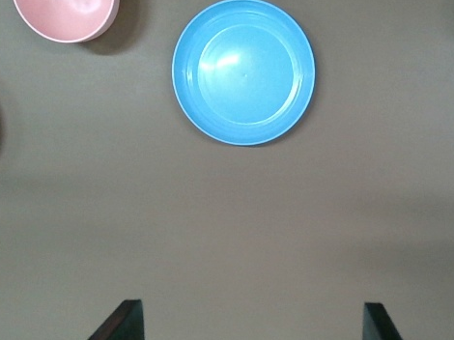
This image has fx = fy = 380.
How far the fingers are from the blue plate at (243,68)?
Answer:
About 16.8 inches straight-line.
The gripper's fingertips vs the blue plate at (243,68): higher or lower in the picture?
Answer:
The gripper's fingertips are lower in the picture.
